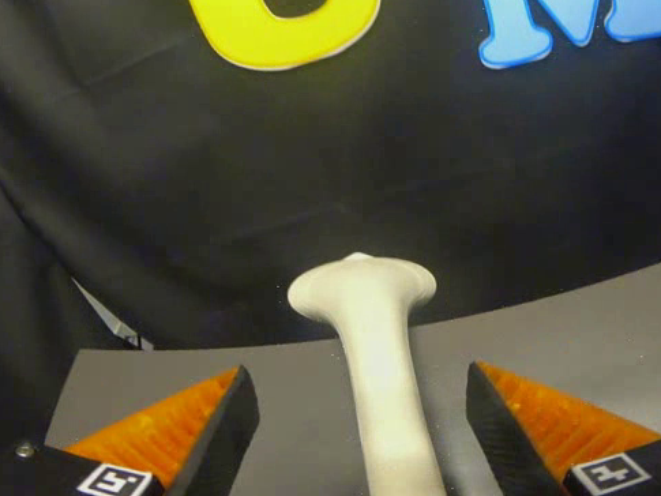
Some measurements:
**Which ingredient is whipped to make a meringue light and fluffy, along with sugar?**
Egg whites

**Does the spot at pixel (412, 136) appear deeper in the image than the spot at pixel (447, 448)? Reply YES or NO.**
YES

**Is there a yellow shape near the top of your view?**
Yes, there is.

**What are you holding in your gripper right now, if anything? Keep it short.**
Nothing; the gripper is empty.

**Estimate depth: the spot at pixel (638, 350).**
approximately 23.5 centimetres

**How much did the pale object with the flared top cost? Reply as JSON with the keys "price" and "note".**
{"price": null, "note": "The price can't be told from the photo."}

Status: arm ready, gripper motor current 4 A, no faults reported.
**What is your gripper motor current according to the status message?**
4 A

